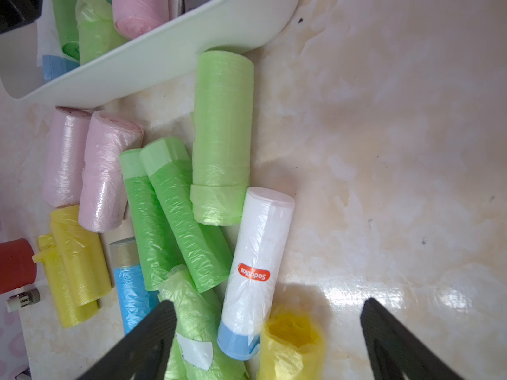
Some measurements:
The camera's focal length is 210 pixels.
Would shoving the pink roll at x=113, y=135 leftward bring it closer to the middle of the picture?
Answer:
No
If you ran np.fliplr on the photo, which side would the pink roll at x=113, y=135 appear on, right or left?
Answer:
Right
